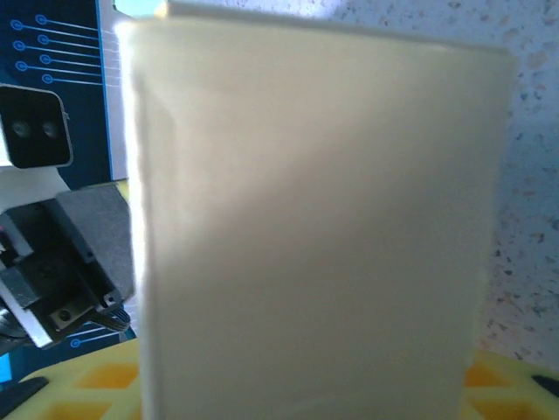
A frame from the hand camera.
Measured from the camera, the spot at pixel column 31, row 76 is 0.649 m away.
Measured from the camera, the spot at pixel column 31, row 360 is 0.658 m away.
The depth of the spot at pixel column 535, row 22 is 0.087 m.
Depth comparison of the wide cream panel at column 314, row 220 and the spot at pixel column 505, row 219: the farther is the spot at pixel column 505, row 219.
In the comparison between the spot at pixel column 225, row 58 and the spot at pixel column 37, row 216, the closer to the camera is the spot at pixel column 225, row 58.
As the crow flies, the spot at pixel column 31, row 76 to the wide cream panel at column 314, row 220 is 0.815 m.
The estimated depth of the spot at pixel column 536, row 276 from the camera is 0.091 m.
